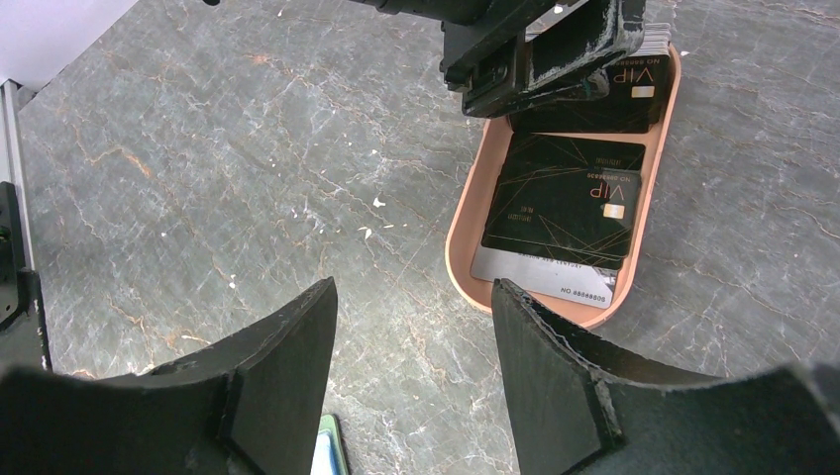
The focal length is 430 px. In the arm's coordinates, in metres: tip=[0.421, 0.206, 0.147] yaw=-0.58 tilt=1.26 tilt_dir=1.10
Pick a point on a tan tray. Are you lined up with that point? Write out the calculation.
Tan tray: pixel (468, 212)
Spot straight below the gripper: (484, 336)
Error right in the picture ≈ -0.001 m
Error up in the picture ≈ 0.072 m
Picture right, in the arm's axes = (cos(yaw), sin(yaw)) = (cos(-0.58), sin(-0.58)) = (0.836, -0.548)
Picture up, in the arm's axes = (-sin(yaw), cos(yaw)) = (0.548, 0.836)
Move = error right × picture right + error up × picture up = -0.001 × (0.836, -0.548) + 0.072 × (0.548, 0.836) = (0.039, 0.061) m
Target = tip + move = (0.421, 0.206) + (0.039, 0.061) = (0.460, 0.267) m
Length of the move = √(0.039² + 0.061²) = 0.072 m
Lined up (within 0.02 m)? 0.072 ≥ 0.02, so no
